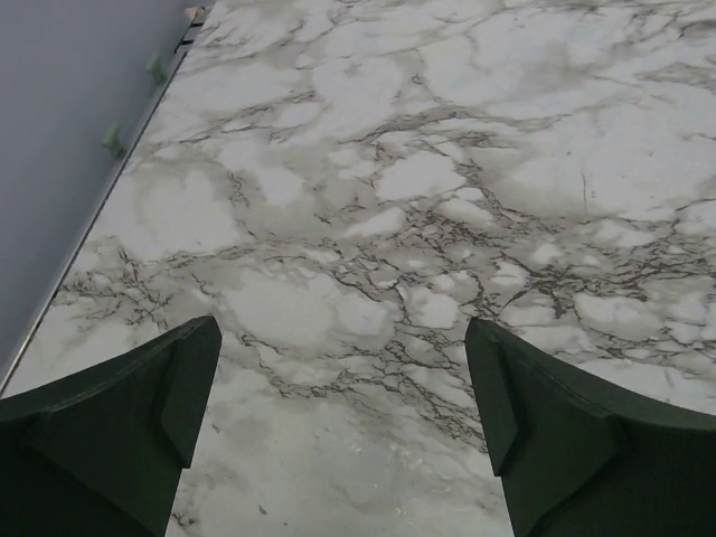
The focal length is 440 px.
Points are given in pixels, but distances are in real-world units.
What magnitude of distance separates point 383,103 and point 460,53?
0.073 meters

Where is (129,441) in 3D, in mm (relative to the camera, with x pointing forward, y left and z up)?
(92, 49, -36)

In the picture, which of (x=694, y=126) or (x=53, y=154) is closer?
(x=694, y=126)

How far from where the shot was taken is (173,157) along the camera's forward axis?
372 mm

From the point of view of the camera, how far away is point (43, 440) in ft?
0.221

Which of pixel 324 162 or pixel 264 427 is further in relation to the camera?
pixel 324 162

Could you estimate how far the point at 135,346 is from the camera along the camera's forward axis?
0.292 m

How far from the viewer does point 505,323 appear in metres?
0.234

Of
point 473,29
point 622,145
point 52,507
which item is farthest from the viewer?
point 473,29

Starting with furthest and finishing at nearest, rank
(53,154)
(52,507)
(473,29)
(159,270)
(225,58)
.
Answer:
(225,58), (53,154), (473,29), (159,270), (52,507)

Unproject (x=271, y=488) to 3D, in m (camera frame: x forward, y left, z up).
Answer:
(0.227, 0.047, -0.112)

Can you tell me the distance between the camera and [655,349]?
21.0 cm

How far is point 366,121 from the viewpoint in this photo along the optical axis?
33.1 centimetres

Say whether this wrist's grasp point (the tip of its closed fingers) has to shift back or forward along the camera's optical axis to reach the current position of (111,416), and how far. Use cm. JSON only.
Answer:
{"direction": "back", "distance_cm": 6.4}

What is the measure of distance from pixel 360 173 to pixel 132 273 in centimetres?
18.4

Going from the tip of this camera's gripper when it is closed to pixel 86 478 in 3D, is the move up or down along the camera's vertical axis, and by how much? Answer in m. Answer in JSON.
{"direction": "down", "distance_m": 0.018}

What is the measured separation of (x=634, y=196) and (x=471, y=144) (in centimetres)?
10.4

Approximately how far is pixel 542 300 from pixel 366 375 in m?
0.103

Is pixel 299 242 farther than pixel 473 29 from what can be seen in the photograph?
No

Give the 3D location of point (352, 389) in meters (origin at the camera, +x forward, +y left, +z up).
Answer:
(0.240, 0.005, -0.063)

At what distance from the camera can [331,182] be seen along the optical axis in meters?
0.312

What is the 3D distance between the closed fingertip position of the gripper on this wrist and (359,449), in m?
0.104

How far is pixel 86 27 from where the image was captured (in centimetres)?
40.6

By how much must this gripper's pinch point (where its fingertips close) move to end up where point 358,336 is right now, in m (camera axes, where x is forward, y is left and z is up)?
(0.104, -0.005, -0.017)

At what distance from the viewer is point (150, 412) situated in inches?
3.97

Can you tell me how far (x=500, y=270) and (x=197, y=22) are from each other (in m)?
0.461

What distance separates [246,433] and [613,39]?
1.165ft
